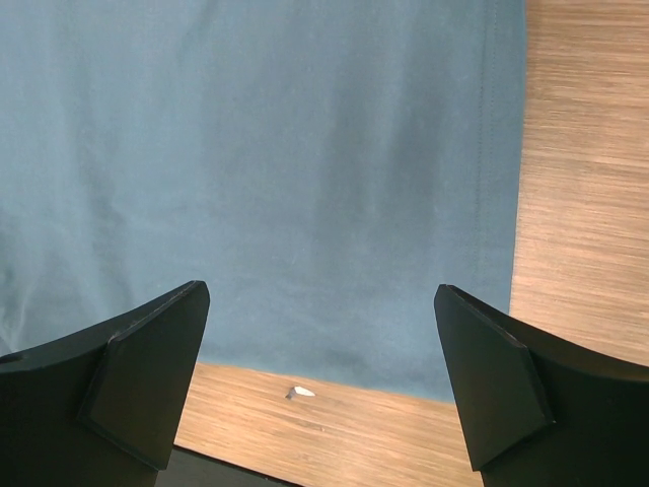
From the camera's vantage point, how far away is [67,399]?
0.226 ft

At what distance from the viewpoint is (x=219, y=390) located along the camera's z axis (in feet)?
1.096

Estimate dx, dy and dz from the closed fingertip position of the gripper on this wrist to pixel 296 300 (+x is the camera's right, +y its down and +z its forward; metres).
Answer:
(-0.019, 0.025, 0.146)

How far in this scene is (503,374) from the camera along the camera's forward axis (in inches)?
3.59

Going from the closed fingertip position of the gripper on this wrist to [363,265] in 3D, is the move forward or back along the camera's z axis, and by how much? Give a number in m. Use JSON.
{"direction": "forward", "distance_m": 0.126}

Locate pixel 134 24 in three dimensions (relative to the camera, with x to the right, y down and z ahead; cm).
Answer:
(-13.4, -15.2, 27.4)

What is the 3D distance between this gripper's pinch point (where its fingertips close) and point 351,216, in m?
0.127

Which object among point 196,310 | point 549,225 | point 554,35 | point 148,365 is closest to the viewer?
point 148,365

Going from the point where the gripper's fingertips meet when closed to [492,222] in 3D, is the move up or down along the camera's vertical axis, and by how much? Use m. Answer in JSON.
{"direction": "up", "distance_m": 0.031}

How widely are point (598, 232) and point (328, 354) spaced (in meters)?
0.196

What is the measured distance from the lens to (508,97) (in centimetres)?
22.8

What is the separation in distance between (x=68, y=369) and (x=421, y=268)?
225 millimetres

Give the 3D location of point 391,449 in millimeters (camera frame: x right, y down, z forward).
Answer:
(51, 161, 307)

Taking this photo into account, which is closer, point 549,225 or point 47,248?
point 549,225

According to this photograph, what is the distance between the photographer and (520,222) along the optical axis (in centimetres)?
24.3

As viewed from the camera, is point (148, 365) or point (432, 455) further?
point (432, 455)

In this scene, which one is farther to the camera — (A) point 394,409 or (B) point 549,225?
(A) point 394,409

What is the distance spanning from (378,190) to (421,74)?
7.4cm

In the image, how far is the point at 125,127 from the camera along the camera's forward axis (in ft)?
0.971

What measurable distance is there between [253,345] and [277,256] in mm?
79

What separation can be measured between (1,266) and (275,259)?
272mm

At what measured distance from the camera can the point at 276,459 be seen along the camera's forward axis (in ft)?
1.108

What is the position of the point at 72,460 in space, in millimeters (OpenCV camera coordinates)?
(-47, 40, 73)

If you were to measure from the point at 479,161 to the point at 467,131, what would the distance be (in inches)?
0.77

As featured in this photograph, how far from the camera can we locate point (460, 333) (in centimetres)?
12.0

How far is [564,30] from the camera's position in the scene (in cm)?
21.4

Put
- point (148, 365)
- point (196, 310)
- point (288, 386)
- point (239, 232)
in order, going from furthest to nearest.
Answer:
point (288, 386)
point (239, 232)
point (196, 310)
point (148, 365)
